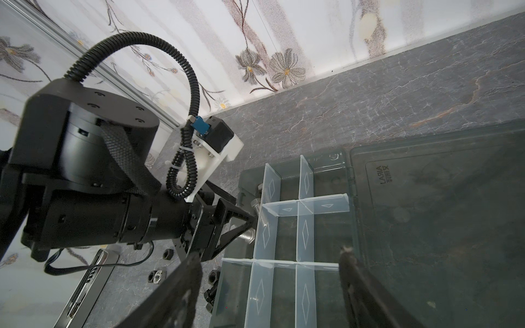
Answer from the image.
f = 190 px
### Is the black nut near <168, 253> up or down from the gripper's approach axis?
down

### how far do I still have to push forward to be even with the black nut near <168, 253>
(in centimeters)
22.3

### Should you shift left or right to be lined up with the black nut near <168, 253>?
left

